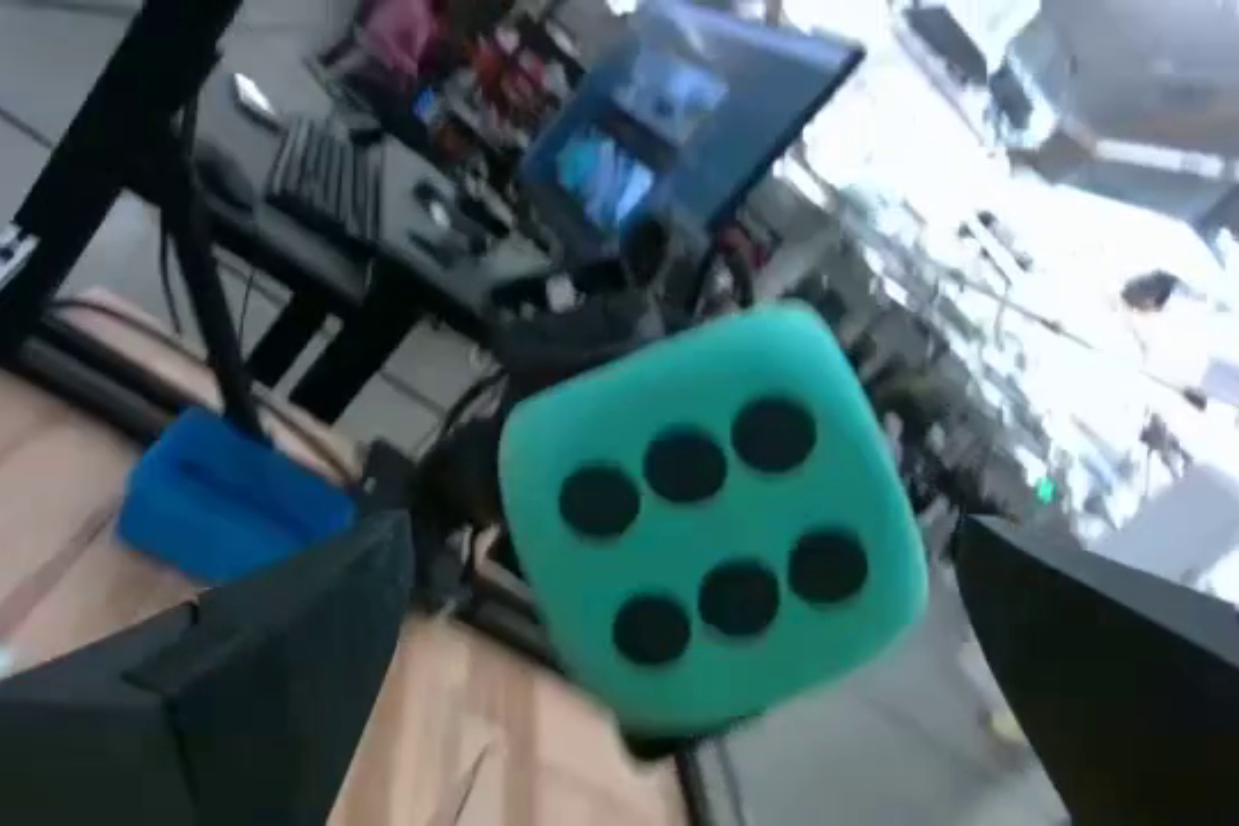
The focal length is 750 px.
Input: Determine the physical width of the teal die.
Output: 8.1 cm.
